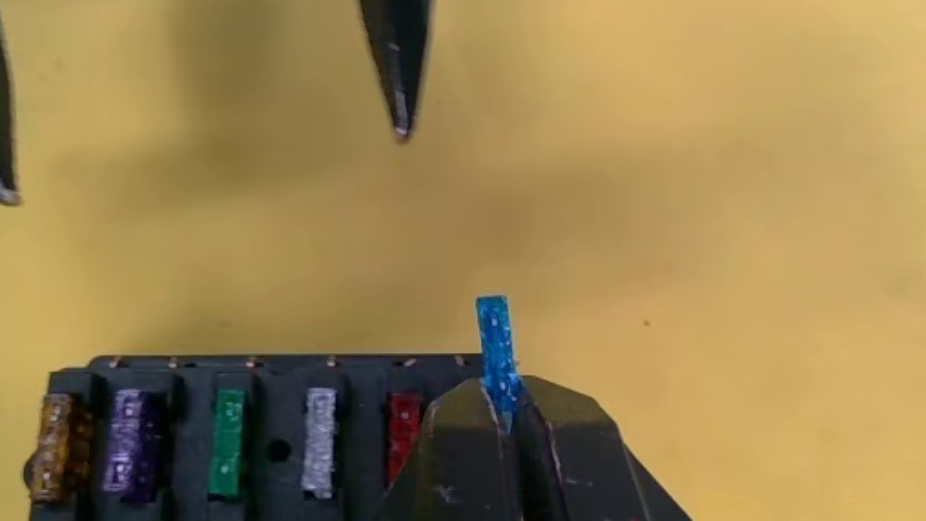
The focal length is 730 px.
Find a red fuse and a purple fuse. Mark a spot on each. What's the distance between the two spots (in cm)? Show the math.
Red fuse: at (405, 405), depth: about 13.1 cm
Purple fuse: at (137, 419), depth: about 12.6 cm
Difference in the image plane: about 4.7 cm
Depth difference = 13.1 - 12.6 = 0.5 cm
Total distance = sqrt(difference in the image plane^2 + depth difference^2) = sqrt(4.7^2 + 0.5^2) = 4.7 cm
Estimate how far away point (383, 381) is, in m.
0.136
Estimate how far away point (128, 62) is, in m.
0.189
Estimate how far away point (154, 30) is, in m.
0.193
